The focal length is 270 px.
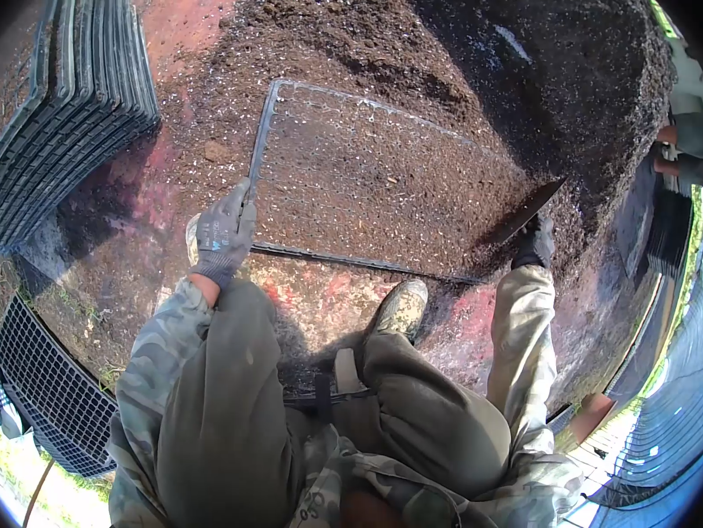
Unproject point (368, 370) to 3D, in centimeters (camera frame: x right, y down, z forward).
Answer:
(3.0, 19.0, 45.7)

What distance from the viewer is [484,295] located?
62.2 centimetres

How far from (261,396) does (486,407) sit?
0.21 metres

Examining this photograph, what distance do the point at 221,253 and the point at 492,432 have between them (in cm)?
38.7

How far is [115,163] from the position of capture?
32.8 cm

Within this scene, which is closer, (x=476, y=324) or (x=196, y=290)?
(x=196, y=290)

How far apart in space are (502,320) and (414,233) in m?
0.21

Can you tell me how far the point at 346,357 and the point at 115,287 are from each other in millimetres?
513

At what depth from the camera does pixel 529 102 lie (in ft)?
1.33

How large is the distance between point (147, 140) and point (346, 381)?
568 millimetres

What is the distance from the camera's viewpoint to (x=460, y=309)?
0.62m

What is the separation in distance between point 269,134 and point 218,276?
222 mm

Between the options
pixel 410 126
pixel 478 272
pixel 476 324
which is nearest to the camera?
pixel 410 126

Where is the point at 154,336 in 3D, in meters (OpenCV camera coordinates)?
(-0.237, 0.088, 0.255)

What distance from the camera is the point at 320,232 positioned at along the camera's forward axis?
42.9 cm

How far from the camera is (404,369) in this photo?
337mm

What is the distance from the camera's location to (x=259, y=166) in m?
0.38

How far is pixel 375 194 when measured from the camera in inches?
16.77

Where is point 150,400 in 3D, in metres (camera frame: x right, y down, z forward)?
(-0.201, 0.138, 0.189)

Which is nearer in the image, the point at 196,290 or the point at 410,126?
the point at 196,290

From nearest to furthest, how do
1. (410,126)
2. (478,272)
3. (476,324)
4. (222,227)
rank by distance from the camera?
(222,227), (410,126), (478,272), (476,324)

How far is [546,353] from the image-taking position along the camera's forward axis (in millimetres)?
275
